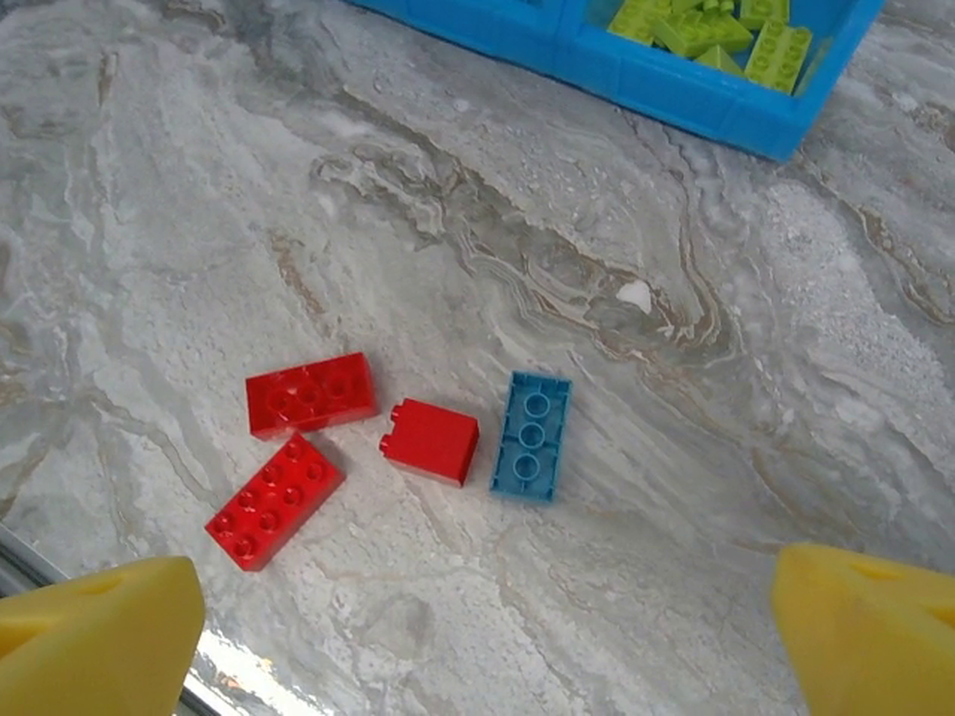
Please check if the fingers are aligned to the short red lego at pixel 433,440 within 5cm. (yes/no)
no
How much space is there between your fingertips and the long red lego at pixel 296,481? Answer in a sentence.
I'd put it at 22.0cm.
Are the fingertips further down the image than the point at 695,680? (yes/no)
No.
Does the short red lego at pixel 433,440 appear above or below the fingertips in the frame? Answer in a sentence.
The short red lego at pixel 433,440 appears above the fingertips in the frame.
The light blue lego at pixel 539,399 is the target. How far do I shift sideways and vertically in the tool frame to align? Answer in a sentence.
The gripper should go 3.0cm to the right and 7.5cm down.
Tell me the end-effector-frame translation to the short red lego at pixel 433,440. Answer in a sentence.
The fingertips will meet the short red lego at pixel 433,440 after a gripper-frame move of 2.3cm to the left, 8.5cm down and 17.0cm forward.
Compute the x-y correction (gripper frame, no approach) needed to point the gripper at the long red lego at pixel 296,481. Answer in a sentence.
The sideways and vertical offset from the gripper's axis to the long red lego at pixel 296,481 is 9.2cm to the left and 10.8cm down.
